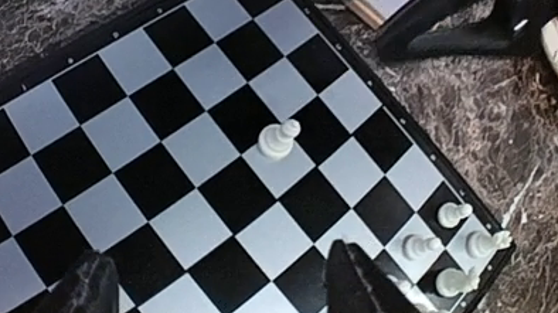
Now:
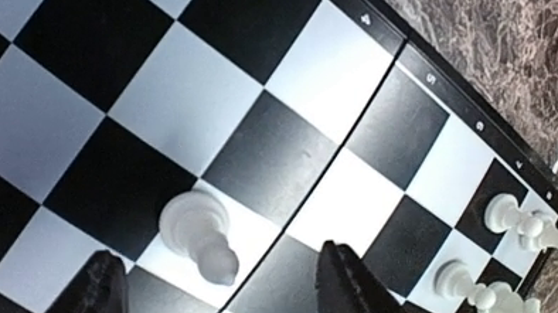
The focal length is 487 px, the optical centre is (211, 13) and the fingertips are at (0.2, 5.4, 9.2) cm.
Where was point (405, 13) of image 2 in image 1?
[395, 96]
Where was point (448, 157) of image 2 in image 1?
[411, 168]
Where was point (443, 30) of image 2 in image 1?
[416, 115]
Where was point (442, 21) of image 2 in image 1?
[416, 110]
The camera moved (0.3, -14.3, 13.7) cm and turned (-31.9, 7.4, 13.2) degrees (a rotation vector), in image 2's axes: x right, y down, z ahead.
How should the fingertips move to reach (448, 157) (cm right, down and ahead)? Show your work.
Match in image 1: (411, 168)
Lens distortion: significant, but it mostly cancels in the depth
With the camera's turn undone = (411, 168) rotated by (31.9, -7.4, -13.2) degrees = (338, -151)
Disparity in y = -151 - 157 = -308 px
Pixels from centre = -151 - 13 = -164 px
Depth = (focal length · move down - pixels from centre · move ahead) / disparity = (487 · (-14.3) - (-164) · 13.7) / (-308) = (-6964.1 - (-2246.8)) / (-308) = -4717.3 / (-308) = 15.3 cm
Right of the camera ≈ 8.4 cm
Down from the camera ≈ 5.1 cm
From the fingertips = (right, down, depth) - fingertips = (8.4, 5.1, 15.3) - (0.2, 5.4, 9.2) = (8.2, -0.3, 6.1) cm
Between the fingers? no
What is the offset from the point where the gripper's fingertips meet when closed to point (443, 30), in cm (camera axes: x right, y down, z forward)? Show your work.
Match in image 1: (416, 115)
Lens distortion: significant, but it mostly cancels in the depth
With the camera's turn undone = (416, 115) rotated by (31.9, -7.4, -13.2) degrees = (341, -206)
Disparity in y = -206 - 30 = -236 px
Pixels from centre = -206 - 13 = -219 px
Depth = (focal length · move down - pixels from centre · move ahead) / disparity = (487 · (-14.3) - (-219) · 13.7) / (-236) = (-6964.1 - (-3000.3)) / (-236) = -3963.8 / (-236) = 16.8 cm
Right of the camera ≈ 8.7 cm
Down from the camera ≈ 0.6 cm
From the fingertips = (right, down, depth) - fingertips = (8.7, 0.6, 16.8) - (0.2, 5.4, 9.2) = (8.5, -4.8, 7.6) cm
Between the fingers? no
